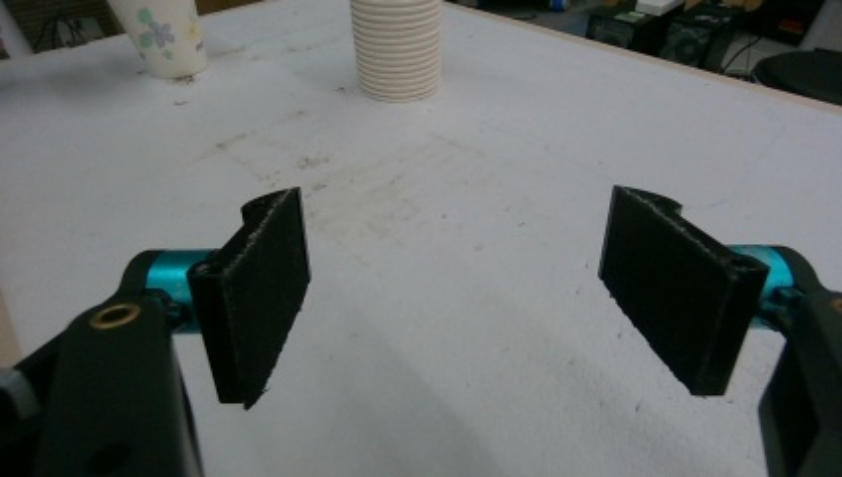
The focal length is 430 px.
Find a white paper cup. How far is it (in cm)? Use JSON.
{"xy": [159, 22], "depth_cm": 37.2}
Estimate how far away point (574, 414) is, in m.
0.164
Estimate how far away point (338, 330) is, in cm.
19.4
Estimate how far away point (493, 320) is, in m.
0.197
